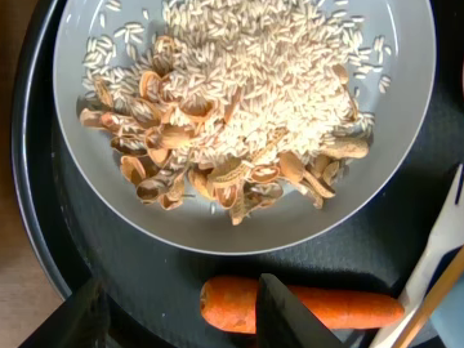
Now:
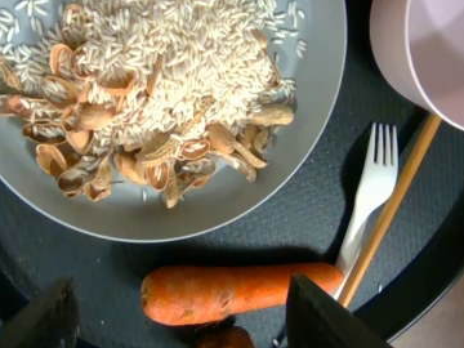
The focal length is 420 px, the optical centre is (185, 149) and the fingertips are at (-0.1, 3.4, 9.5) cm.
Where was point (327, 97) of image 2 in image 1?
[406, 136]
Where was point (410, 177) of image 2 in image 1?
out of view
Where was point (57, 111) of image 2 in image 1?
[141, 128]
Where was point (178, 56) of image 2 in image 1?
[256, 89]
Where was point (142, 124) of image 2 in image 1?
[217, 147]
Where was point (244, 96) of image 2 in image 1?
[318, 128]
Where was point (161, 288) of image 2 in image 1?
[219, 295]
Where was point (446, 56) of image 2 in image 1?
out of view
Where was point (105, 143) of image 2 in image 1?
[181, 161]
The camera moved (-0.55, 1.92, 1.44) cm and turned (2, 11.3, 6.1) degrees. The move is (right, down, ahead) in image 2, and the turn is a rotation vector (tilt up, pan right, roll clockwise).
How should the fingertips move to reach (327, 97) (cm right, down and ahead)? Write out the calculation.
Match in image 1: (406, 136)
Lens distortion: small
Without the rotation = (406, 136) rotated by (-2, -11.3, -6.1) degrees = (307, 134)
Parallax in y = 134 - 97 = 37 px
Pixels from centre = 134 - 149 = -15 px
Depth = (focal length · move down - pixels from centre · move ahead) / parallax = (420 · 1.92 - (-15) · 1.44) / 37 = (806.4 - (-21.6)) / 37 = 828 / 37 = 22.4 cm
Right of the camera = (x - centre x) · depth / focal length = (327 - 185) · 22.4 / 420 = 7.6 cm
Down from the camera = (y - centre y) · depth / focal length = (97 - 149) · 22.4 / 420 = -2.8 cm
From the fingertips = (right, down, depth) - fingertips = (7.6, -2.8, 22.4) - (-0.1, 3.4, 9.5) = (7.7, -6.2, 12.9) cm
If I closed now, would that point be between the fingertips? no
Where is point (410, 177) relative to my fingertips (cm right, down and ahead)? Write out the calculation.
Match in image 1: out of view, so can't triangulate
Depth ≈ 26.5 cm
Right of the camera = (x - centre x) · depth / focal length = (410 - 185) · 26.5 / 420 = 14.2 cm
Down from the camera = (y - centre y) · depth / focal length = (177 - 149) · 26.5 / 420 = 1.8 cm
From the fingertips = (right, down, depth) - fingertips = (14.2, 1.8, 26.5) - (-0.1, 3.4, 9.5) = (14.3, -1.6, 17.0) cm
If I closed now, would that point be between the fingertips? no
